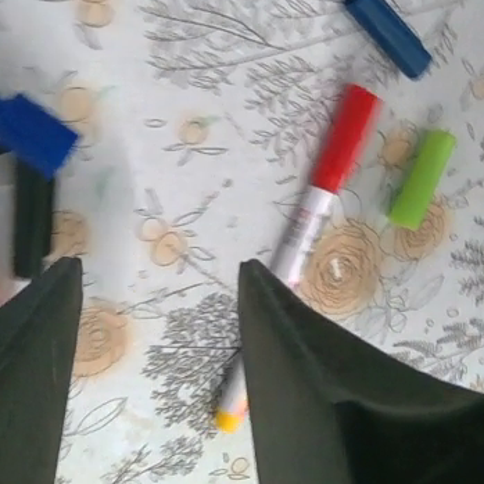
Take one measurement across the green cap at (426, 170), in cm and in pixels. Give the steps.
True size ≈ 4.1 cm
Edges: (401, 225), (445, 132)
Size in pixels = √((445 - 401)² + (225 - 132)²) = 103 px
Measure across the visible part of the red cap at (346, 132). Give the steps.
True size ≈ 4.0 cm
Edges: (323, 189), (364, 89)
Size in pixels = √((364 - 323)² + (189 - 89)²) = 108 px
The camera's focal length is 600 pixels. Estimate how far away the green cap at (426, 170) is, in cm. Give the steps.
Distance = focal length × true size / size in pixels = 600 × 4.1 / 103 = 23.9 cm
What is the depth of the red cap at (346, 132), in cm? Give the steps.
Distance = focal length × true size / size in pixels = 600 × 4.0 / 108 = 22.2 cm
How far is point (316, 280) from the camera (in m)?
0.240
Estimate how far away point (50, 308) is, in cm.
11.1
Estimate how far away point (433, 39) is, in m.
0.236
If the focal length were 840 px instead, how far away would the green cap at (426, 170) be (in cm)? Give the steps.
Distance = focal length × true size / size in pixels = 840 × 4.1 / 103 = 33.4 cm
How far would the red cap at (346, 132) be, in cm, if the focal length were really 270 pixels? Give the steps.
Distance = focal length × true size / size in pixels = 270 × 4.0 / 108 = 10.0 cm
